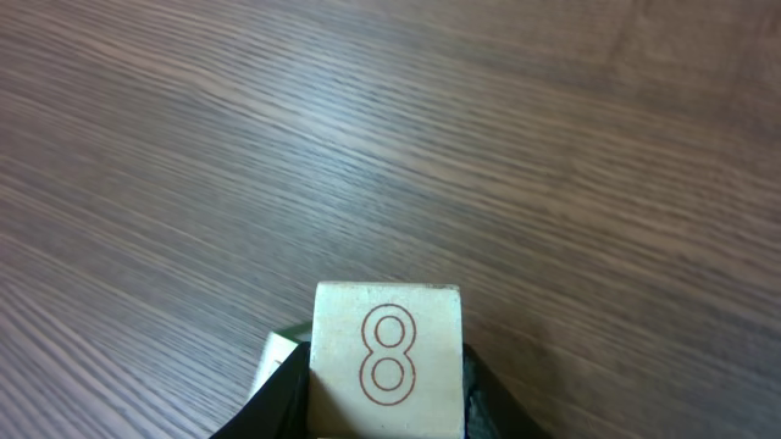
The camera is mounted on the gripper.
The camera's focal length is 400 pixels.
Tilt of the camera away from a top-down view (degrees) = 16
